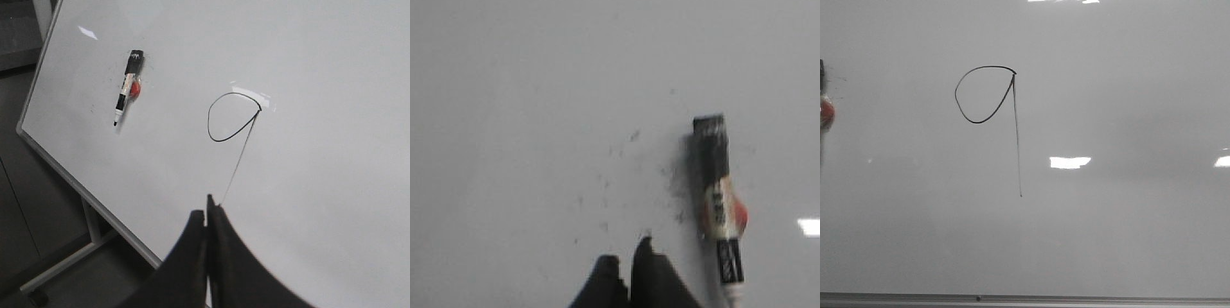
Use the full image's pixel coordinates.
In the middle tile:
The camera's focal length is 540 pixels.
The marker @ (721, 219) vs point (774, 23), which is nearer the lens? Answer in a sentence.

Comparing how far the marker @ (721, 219) and point (774, 23) are from the camera, the nearer is the marker @ (721, 219).

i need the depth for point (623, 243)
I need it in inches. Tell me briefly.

Looking through the camera, point (623, 243) is about 14.4 inches away.

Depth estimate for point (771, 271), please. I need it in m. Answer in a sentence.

The estimated depth of point (771, 271) from the camera is 0.350 meters.

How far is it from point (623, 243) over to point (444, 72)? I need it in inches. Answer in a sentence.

Measured point to point, point (623, 243) and point (444, 72) are 7.3 inches apart.

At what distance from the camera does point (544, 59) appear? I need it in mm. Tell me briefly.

Looking through the camera, point (544, 59) is about 403 millimeters away.

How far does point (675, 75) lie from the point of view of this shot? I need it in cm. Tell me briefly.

The camera is separated from point (675, 75) by 38.8 centimeters.

